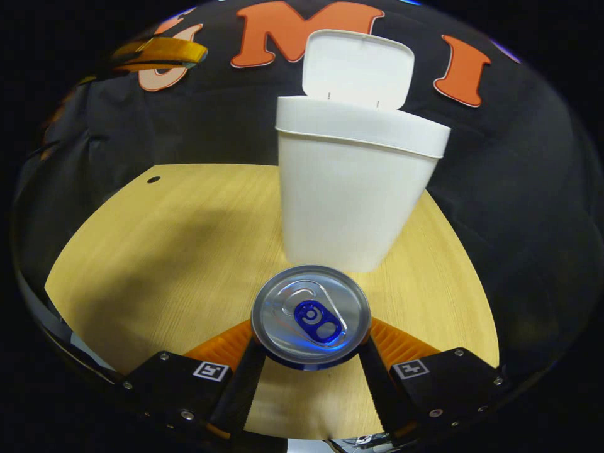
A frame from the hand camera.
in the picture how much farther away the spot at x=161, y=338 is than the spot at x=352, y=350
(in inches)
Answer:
4.3 in.
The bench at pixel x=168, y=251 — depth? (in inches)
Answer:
Looks like 13.0 in.
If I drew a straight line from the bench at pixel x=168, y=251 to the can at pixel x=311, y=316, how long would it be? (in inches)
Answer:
roughly 13.9 in
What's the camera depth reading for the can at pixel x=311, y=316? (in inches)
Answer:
Approximately 3.9 in.
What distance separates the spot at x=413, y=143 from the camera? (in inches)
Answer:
Estimated at 6.4 in.
